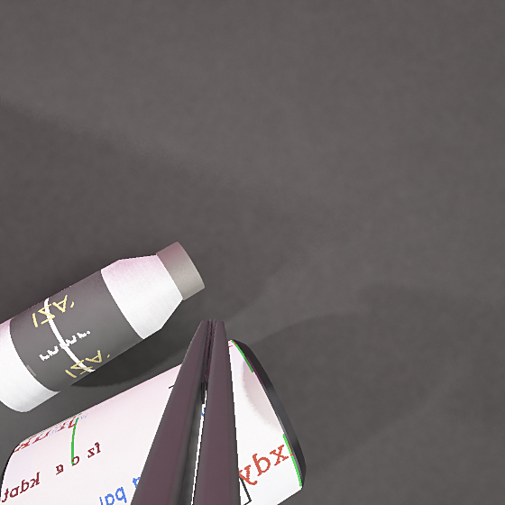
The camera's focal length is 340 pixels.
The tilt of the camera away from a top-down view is 16 degrees.
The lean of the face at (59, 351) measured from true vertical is 76 degrees.
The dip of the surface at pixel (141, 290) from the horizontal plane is 22 degrees.
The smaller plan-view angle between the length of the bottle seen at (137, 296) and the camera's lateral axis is 32 degrees.
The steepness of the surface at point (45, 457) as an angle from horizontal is 57 degrees.
